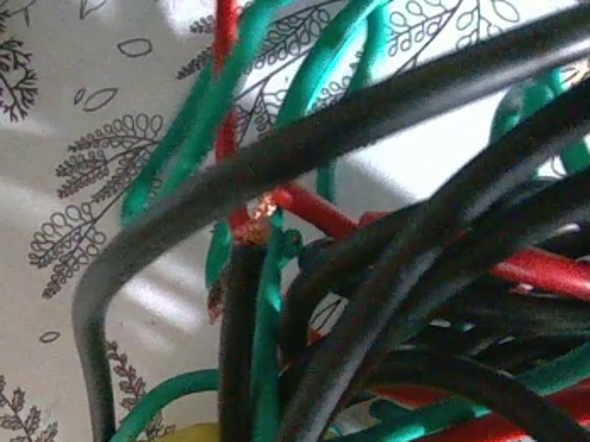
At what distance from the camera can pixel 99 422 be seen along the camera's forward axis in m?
0.100

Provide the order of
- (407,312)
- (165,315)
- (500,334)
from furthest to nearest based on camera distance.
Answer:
1. (165,315)
2. (500,334)
3. (407,312)

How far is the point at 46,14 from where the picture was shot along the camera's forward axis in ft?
0.349

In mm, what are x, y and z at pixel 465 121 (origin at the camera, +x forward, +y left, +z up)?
(105, -26, 16)

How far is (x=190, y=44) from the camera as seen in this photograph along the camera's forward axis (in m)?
0.106

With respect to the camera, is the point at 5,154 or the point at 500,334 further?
the point at 5,154

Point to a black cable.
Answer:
(370,132)

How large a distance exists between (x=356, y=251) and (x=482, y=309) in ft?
0.057

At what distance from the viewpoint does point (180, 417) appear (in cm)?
10.2

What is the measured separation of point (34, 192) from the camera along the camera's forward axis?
0.105 metres

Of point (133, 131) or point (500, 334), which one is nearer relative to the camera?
point (500, 334)

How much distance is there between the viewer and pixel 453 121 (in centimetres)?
10.5

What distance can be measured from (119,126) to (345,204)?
0.038 meters

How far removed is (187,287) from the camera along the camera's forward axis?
0.104m

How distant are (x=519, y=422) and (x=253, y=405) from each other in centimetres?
2.8

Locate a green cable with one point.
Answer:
(273, 319)

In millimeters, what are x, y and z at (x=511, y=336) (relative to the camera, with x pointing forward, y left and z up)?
(83, -26, -14)

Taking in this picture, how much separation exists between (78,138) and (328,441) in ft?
0.201

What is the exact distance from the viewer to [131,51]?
0.106 meters
